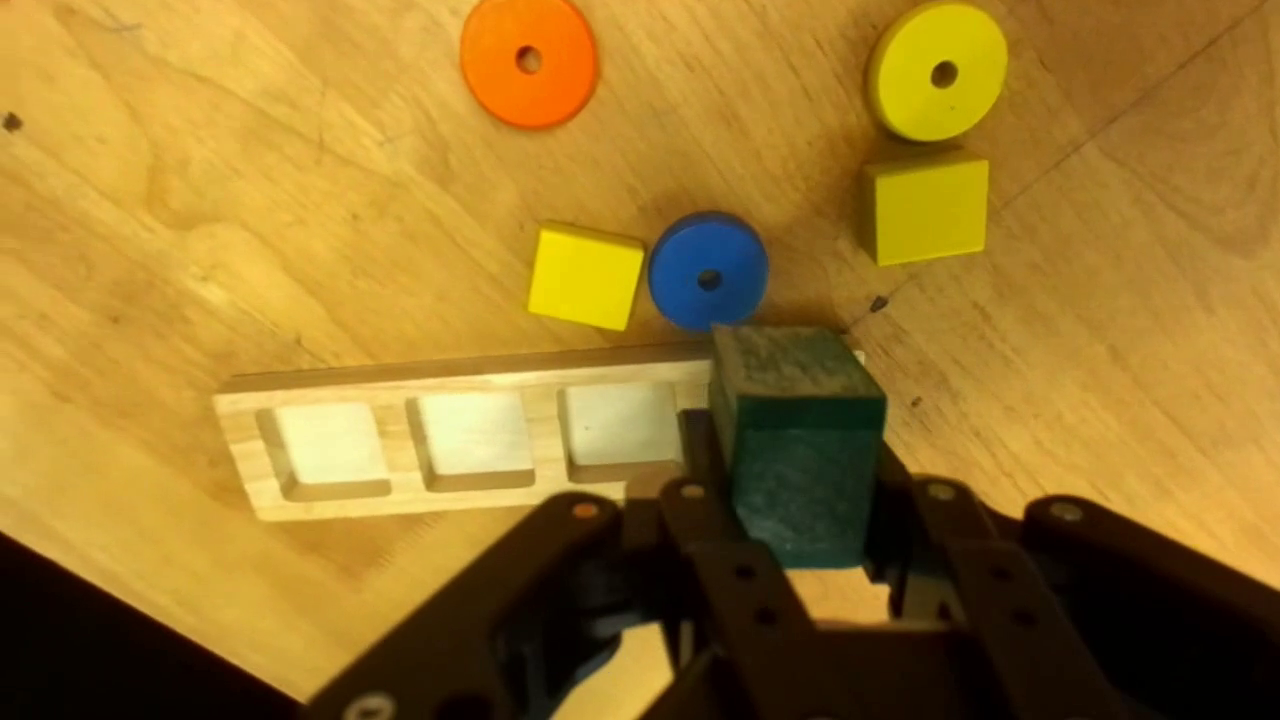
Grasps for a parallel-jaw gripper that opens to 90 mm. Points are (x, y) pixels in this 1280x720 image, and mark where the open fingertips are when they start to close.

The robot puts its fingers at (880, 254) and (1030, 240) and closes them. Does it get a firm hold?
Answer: No

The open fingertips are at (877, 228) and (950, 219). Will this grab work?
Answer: No

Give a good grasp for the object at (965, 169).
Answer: [[824, 216], [1005, 187]]

